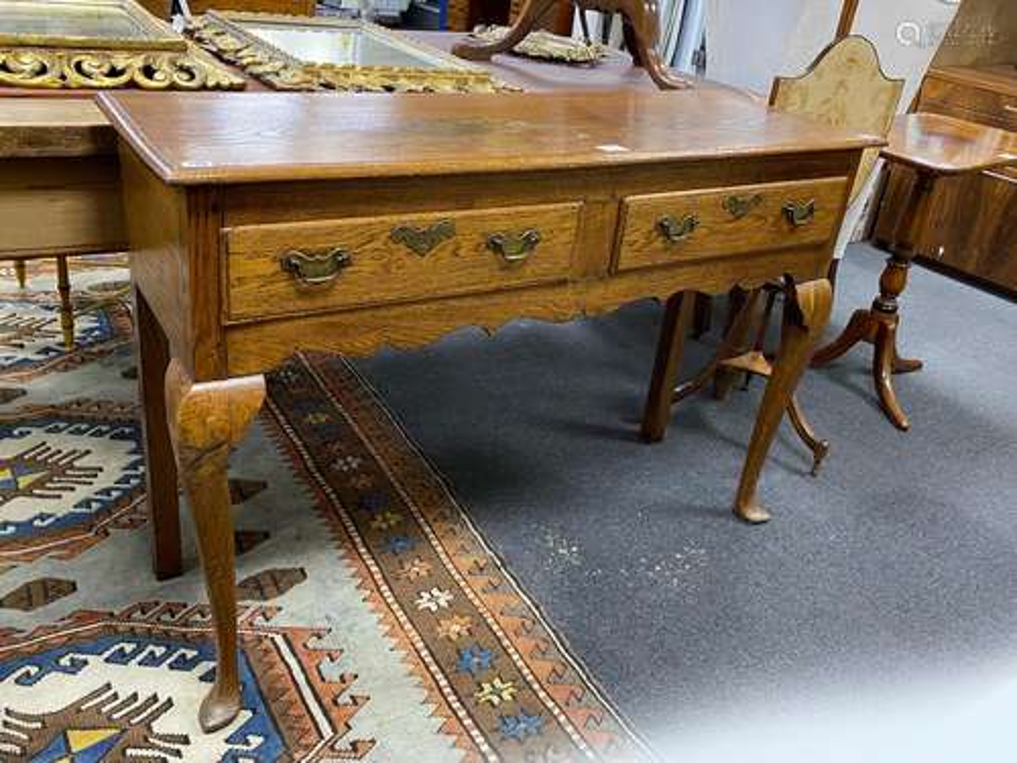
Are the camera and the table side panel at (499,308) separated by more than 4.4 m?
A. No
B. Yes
A.
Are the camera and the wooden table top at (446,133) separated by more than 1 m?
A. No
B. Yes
B.
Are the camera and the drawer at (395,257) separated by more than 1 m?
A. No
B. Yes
B.
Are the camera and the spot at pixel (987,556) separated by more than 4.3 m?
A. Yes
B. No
B.
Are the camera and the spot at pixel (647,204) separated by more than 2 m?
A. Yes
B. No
A.
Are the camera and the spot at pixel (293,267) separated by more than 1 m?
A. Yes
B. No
A.
